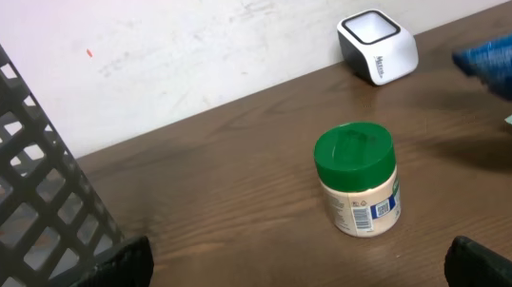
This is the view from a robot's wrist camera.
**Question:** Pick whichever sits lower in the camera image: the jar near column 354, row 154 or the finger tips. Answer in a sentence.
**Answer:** The finger tips are lower in the camera image.

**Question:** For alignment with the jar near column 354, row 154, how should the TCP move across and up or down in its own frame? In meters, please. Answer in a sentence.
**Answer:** Move the gripper 0.05 m to the right and 0.04 m down.

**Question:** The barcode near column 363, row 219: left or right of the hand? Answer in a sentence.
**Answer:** Compared with the jaws, the barcode near column 363, row 219 is off to the right.

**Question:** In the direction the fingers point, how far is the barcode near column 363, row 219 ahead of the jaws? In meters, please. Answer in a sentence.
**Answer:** Projected onto the approach axis, the distance from the fingertips to the barcode near column 363, row 219 comes to 0.14 m.

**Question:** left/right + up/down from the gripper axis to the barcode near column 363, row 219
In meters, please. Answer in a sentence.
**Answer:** It's 0.06 m to the right and 0.10 m down in the gripper's frame.

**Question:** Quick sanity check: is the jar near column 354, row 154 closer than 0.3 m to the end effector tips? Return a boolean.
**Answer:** True

